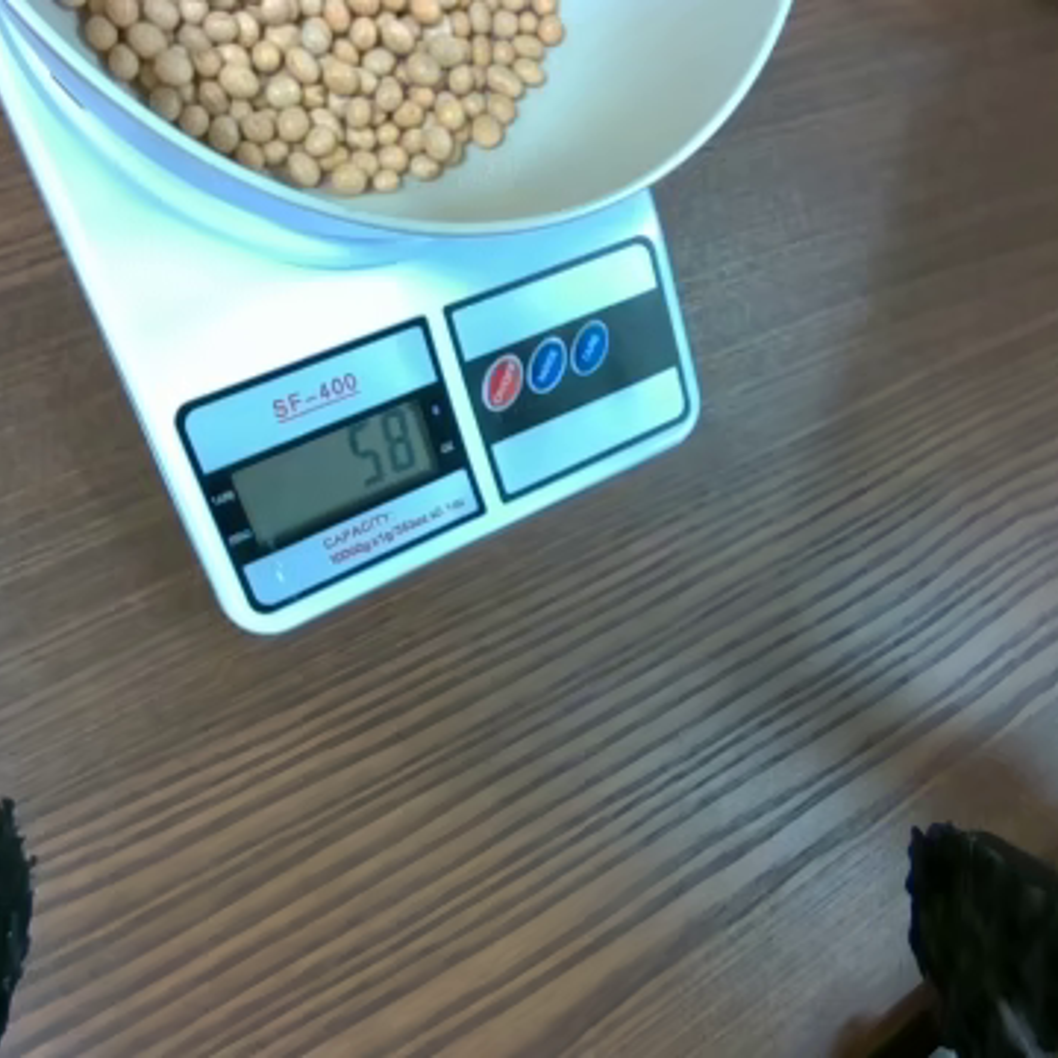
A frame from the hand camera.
**Question:** Does the display seen at (310,483) have to shift right or left so it's in the horizontal middle of the photo? Format: JSON
**Answer:** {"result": "right"}

**Question:** Is the display seen at (310,483) wider than what fits between fingers that open to 1.6 in? Format: JSON
**Answer:** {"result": false}

**Question:** Looking through the camera, how would the display seen at (310,483) have to move, left/right, up/down and forward/back, to end up at the scale seen at (395,386)? In inches, please. Count right and down and forward as positive. Format: JSON
**Answer:** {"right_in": 0.8, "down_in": -1.0, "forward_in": 0.2}

